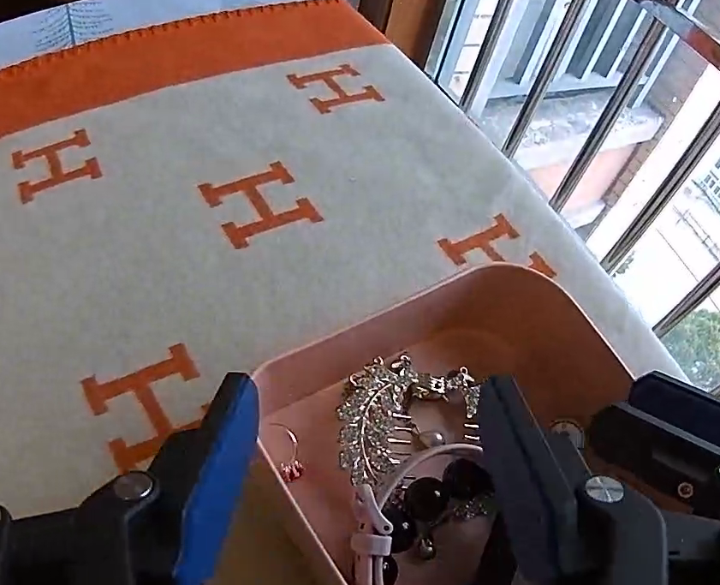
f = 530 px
Q: hey which is further back, pixel (170,104) or the sparkly leaf brooch near (374,428)
A: pixel (170,104)
Q: What is the depth value of the blanket near (23,274) (cm)? A rough figure will do.
A: 20cm
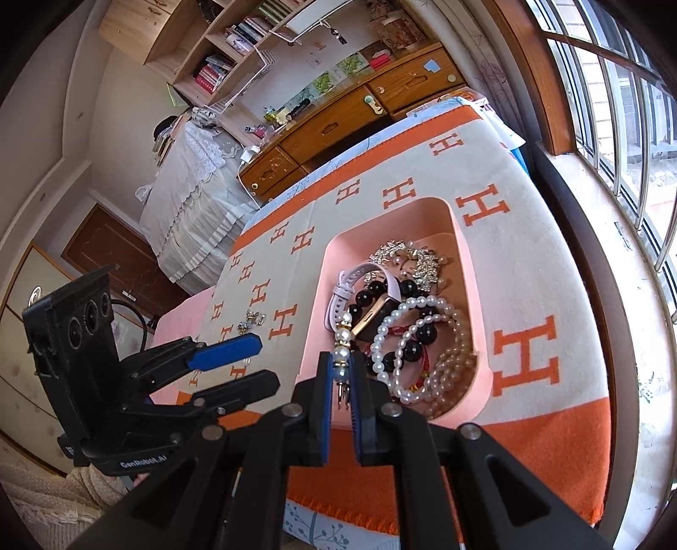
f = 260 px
Q: hey which is further back, the pearl hair clip near (342,351) or the rhinestone brooch near (406,254)
A: the rhinestone brooch
Q: What is the depth value of the pale pink smartwatch near (372,309) (cm)? A rough figure will do.
A: 18cm
